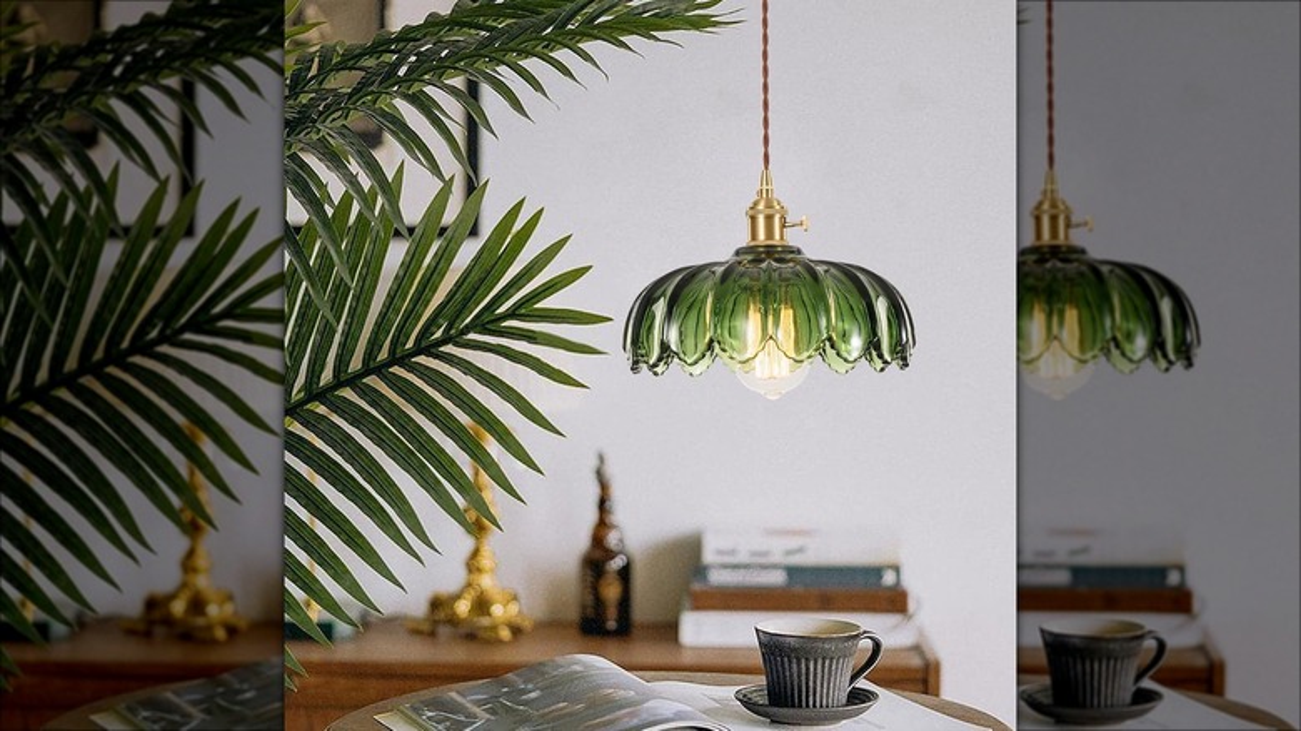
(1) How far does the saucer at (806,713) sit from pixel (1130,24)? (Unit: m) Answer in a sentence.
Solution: The distance is about 0.73 m.
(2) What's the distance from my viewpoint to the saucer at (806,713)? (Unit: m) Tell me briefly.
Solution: Estimated at 1.99 m.
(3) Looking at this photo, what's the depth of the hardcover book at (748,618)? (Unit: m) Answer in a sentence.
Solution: It's roughly 2.04 m from the lens.
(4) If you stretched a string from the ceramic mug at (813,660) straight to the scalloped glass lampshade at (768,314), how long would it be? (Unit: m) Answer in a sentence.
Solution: It comes to 0.34 m.
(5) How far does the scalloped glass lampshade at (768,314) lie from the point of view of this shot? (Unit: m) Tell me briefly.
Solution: 2.03 m, roughly.
